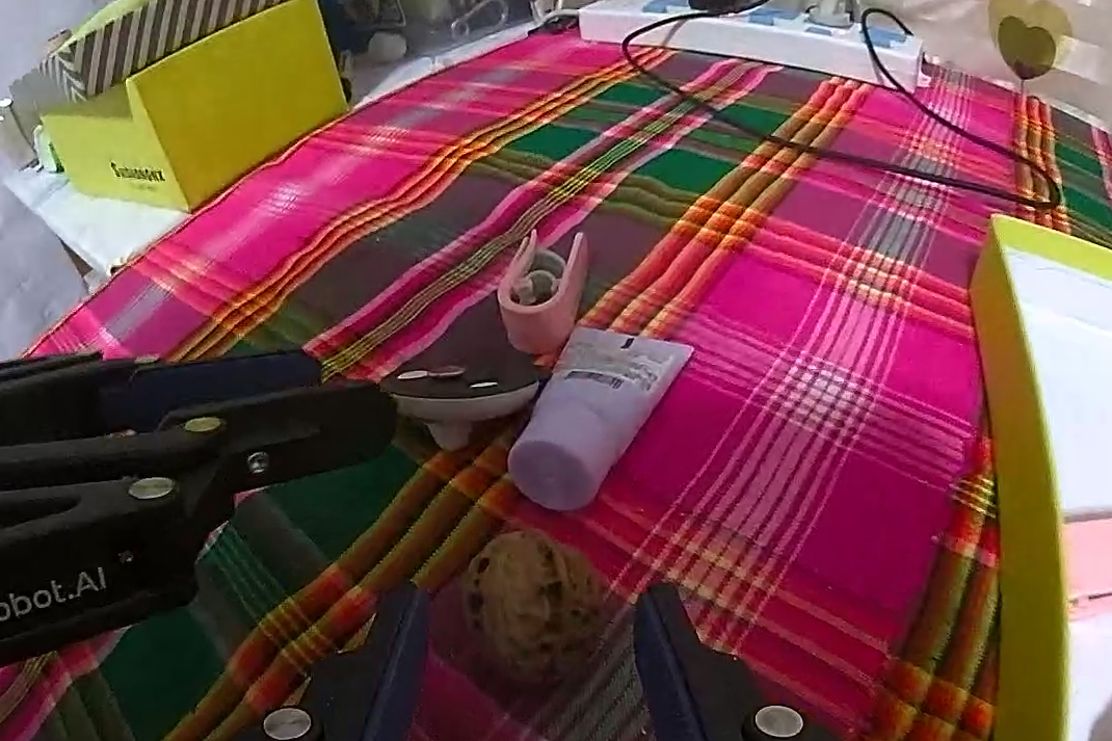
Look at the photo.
Query: gripper aperture needed for the brown ball at (x=532, y=589)?
[A] 26 millimetres [B] 16 millimetres
Result: [A]
Query: Along the viewing direction, how far away is the brown ball at (x=532, y=589)?
[A] 119 millimetres [B] 196 millimetres
Result: [A]
Query: Find the distance between the yellow cardboard box and the camera.
[A] 499 millimetres [B] 300 millimetres
Result: [B]
